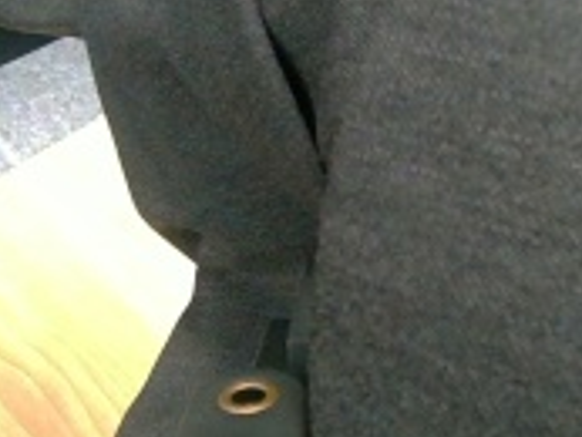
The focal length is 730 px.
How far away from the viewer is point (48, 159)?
55.8 cm

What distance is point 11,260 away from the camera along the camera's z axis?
50.5 centimetres

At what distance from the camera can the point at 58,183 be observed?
0.54 meters

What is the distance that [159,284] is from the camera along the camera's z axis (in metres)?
0.48

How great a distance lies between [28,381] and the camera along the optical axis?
450mm

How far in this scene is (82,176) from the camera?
1.783 feet

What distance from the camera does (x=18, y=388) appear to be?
0.45m
